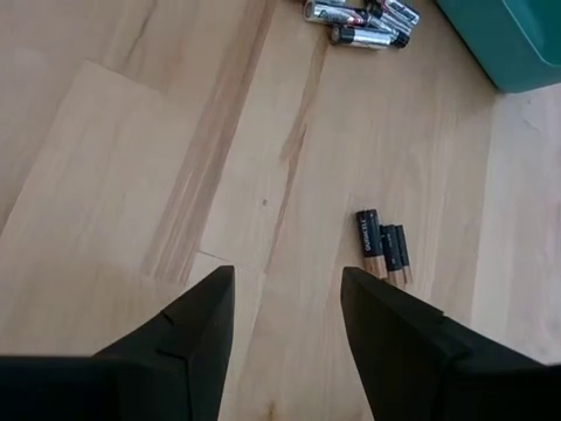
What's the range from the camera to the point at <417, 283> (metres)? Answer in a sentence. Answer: The distance from the camera to the point at <417, 283> is 0.294 metres.
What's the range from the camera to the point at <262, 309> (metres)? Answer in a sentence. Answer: The distance from the camera to the point at <262, 309> is 0.229 metres.
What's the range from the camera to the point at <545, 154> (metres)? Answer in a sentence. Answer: The distance from the camera to the point at <545, 154> is 0.408 metres.
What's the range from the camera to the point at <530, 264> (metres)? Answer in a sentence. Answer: The distance from the camera to the point at <530, 264> is 0.367 metres.
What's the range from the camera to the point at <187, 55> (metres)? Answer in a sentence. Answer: The distance from the camera to the point at <187, 55> is 0.230 metres.
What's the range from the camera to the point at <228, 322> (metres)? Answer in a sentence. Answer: The distance from the camera to the point at <228, 322> is 0.090 metres.
